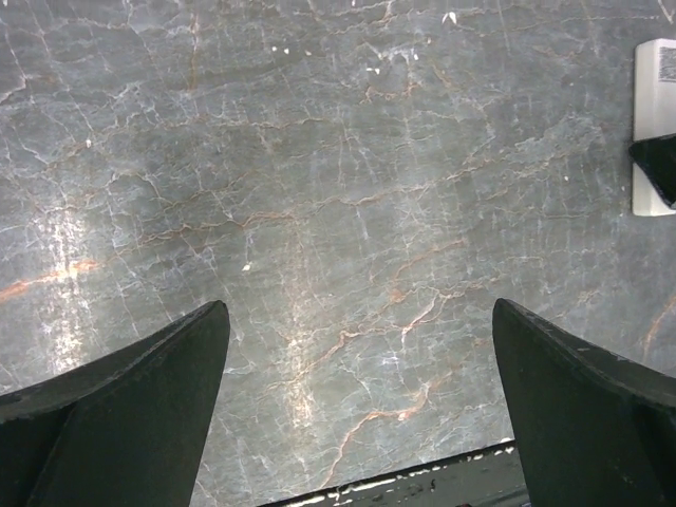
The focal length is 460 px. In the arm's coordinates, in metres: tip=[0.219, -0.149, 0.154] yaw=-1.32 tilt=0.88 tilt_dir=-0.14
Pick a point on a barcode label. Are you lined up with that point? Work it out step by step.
Barcode label: at (670, 53)
Spot straight below the gripper: (263, 265)
Offset right in the image ≈ 0.341 m
Offset up in the image ≈ 0.166 m
Image right, in the arm's axes = (cos(yaw), sin(yaw)) = (cos(-1.32), sin(-1.32)) = (0.248, -0.969)
Image up, in the arm's axes = (-sin(yaw), cos(yaw)) = (0.969, 0.248)
Move = offset right * image right + offset up * image up = 0.341 * (0.248, -0.969) + 0.166 * (0.969, 0.248) = (0.245, -0.289) m
New position = tip + move = (0.219, -0.149) + (0.245, -0.289) = (0.464, -0.438) m
Length of the move = sqrt(0.245^2 + (-0.289)^2) = 0.379 m
Lined up (within 0.02 m)? 0.379 >= 0.02, so no
